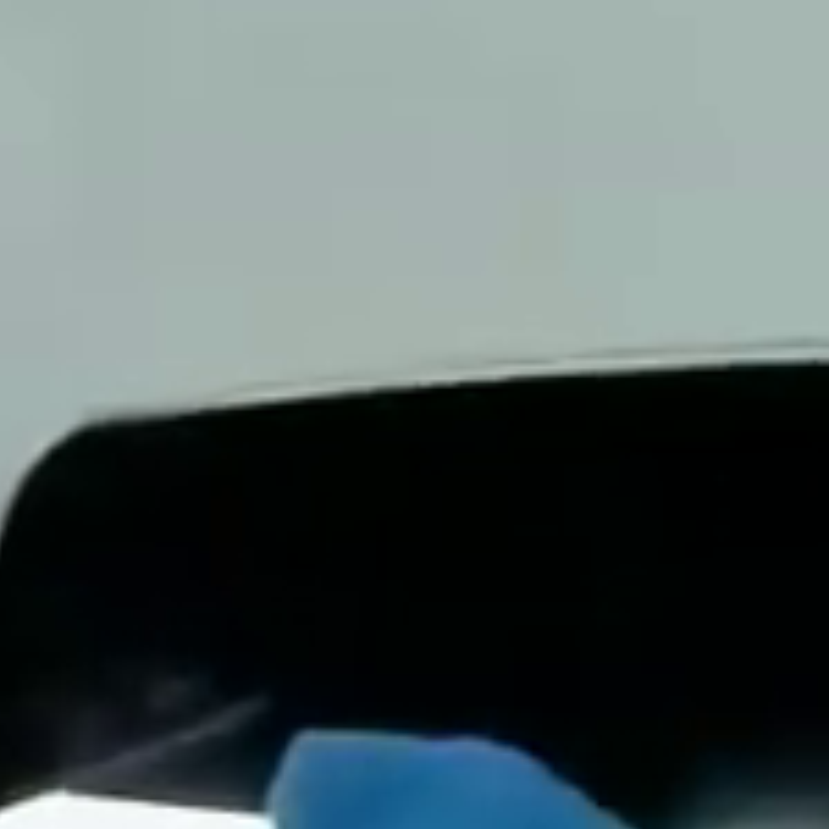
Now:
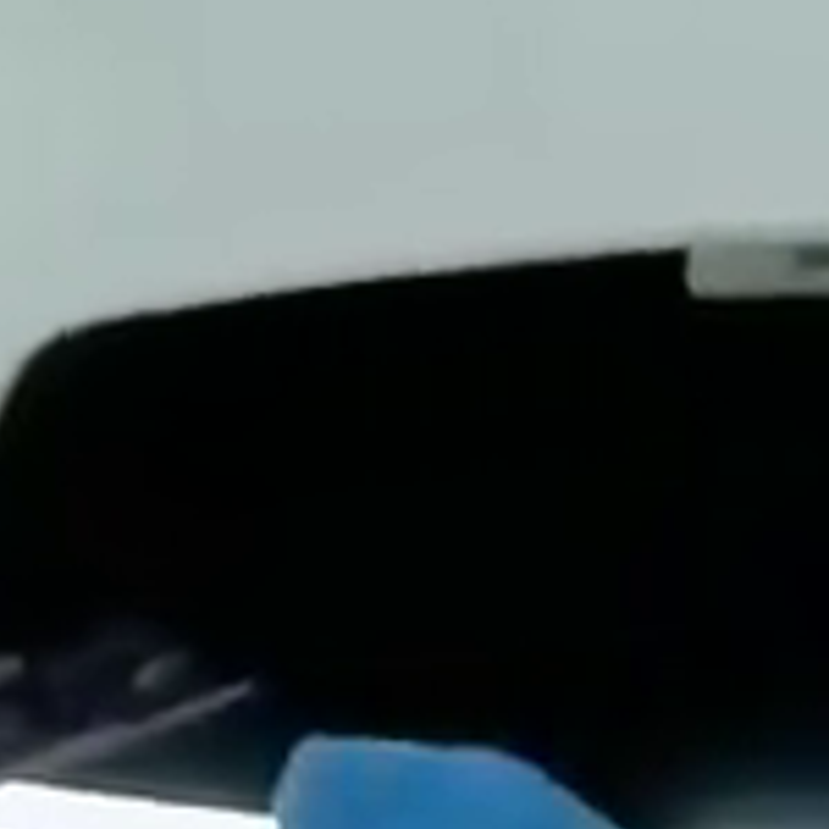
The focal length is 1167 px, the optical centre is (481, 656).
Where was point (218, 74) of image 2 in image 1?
[232, 102]
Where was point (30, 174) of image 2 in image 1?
[33, 211]
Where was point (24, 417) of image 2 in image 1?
[41, 490]
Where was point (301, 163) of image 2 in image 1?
[331, 203]
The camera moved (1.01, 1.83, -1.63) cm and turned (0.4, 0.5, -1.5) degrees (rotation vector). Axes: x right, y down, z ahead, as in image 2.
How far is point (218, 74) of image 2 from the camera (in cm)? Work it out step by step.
Same point in image 1: (232, 102)
Lens distortion: too large to triangulate
Depth ≈ 28.4 cm
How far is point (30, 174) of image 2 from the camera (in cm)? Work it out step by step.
Same point in image 1: (33, 211)
Lens distortion: too large to triangulate
Depth ≈ 30.3 cm
